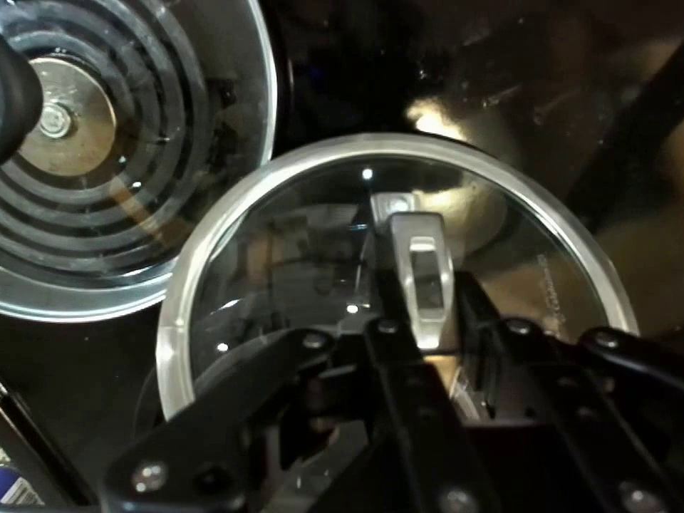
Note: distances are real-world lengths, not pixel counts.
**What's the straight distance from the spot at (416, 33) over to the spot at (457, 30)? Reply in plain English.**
It comes to 0.019 m.

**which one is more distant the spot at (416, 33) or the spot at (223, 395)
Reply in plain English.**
The spot at (416, 33) sits farther back.

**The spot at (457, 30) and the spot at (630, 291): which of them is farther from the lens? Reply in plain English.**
I'd go with the spot at (630, 291).

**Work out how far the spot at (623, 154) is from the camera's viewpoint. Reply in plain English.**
I'd estimate 0.262 m.

